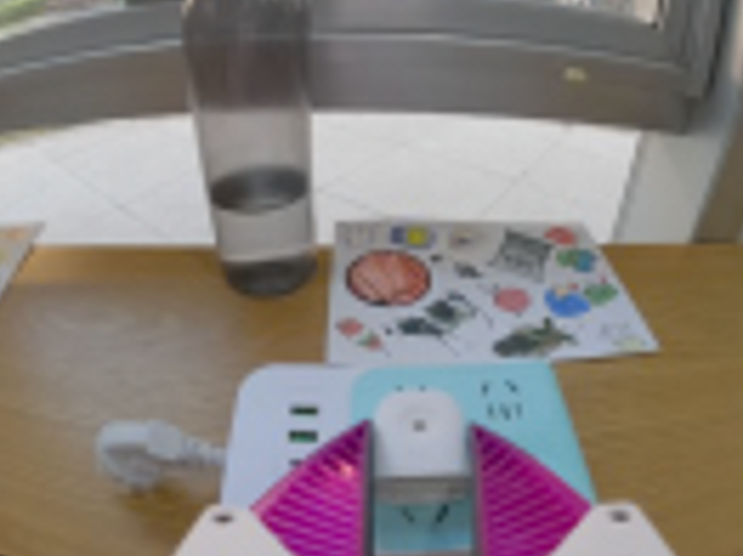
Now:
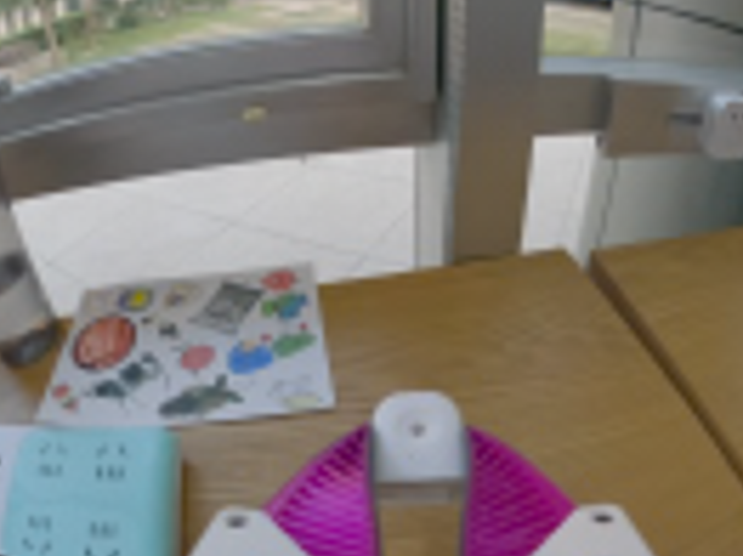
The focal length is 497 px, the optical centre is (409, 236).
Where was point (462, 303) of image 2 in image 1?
[715, 276]
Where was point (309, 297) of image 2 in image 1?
[595, 254]
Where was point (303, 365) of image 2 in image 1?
[618, 314]
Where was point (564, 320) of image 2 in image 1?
out of view
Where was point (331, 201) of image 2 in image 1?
[422, 182]
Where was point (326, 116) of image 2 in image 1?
[616, 91]
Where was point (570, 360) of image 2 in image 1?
out of view
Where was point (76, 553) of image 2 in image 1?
hidden
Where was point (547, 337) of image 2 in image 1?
out of view
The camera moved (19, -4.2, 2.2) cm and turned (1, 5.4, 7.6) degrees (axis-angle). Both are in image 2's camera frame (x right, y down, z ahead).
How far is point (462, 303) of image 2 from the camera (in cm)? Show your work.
Match in image 1: (715, 276)
Lens distortion: too large to triangulate
Depth ≈ 36.7 cm
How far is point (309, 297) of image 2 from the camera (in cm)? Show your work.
Match in image 1: (595, 254)
Lens distortion: too large to triangulate
Depth ≈ 36.9 cm
